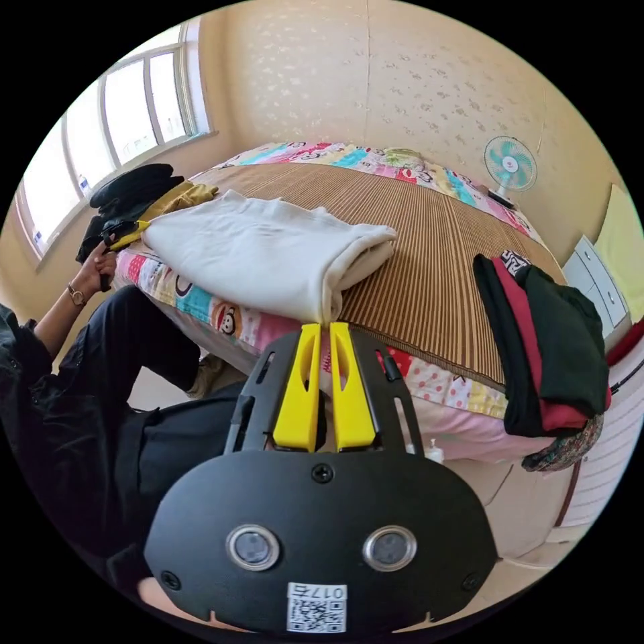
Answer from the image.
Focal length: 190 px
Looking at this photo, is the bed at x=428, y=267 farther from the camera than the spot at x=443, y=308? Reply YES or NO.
YES.

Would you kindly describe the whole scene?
A black gripper with yellow fingertips points towards a brown striped mat with colourful patterned fabric around it. A folded white item lies in front of the gripper, with piles of dark, red and mustard-coloured fabric to either side. A person in dark clothes sits on the left near a bright window, and a fan stands by the patterned wall at the back.

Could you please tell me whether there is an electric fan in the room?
Yes, there is a fan.

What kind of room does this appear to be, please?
A bedroom.

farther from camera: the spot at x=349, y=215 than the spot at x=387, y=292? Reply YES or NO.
YES.

